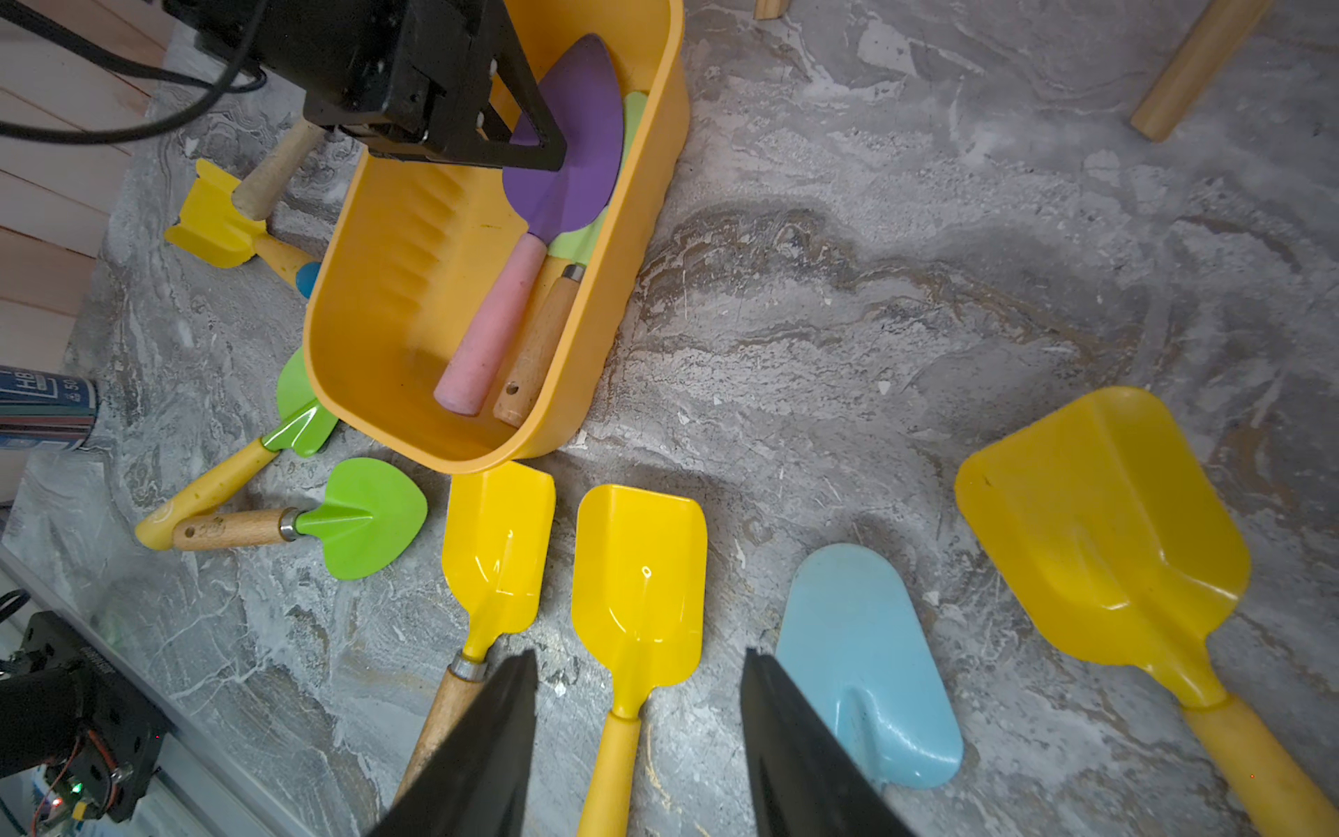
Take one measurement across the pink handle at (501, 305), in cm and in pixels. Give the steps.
Real size ≈ 10.5 cm
Endpoints: (452, 411), (534, 236)
Size in the image = √((534 − 452)² + (411 − 236)²) = 193 px
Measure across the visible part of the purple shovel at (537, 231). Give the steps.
Real size ≈ 20.5 cm
Endpoints: (464, 414), (609, 56)
Size in the image = √((609 − 464)² + (414 − 56)²) = 386 px
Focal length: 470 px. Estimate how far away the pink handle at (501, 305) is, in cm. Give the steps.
Depth = focal length × real size / size in the image = 470 × 10.5 / 193 = 25.6 cm
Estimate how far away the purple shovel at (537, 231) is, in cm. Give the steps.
Depth = focal length × real size / size in the image = 470 × 20.5 / 386 = 25.0 cm
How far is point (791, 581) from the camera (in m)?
0.203
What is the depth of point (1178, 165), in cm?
19.2
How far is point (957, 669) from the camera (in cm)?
19.4
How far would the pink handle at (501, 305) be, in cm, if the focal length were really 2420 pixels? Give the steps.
Depth = focal length × real size / size in the image = 2420 × 10.5 / 193 = 131.7 cm
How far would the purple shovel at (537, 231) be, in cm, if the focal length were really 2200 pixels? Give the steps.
Depth = focal length × real size / size in the image = 2200 × 20.5 / 386 = 116.8 cm
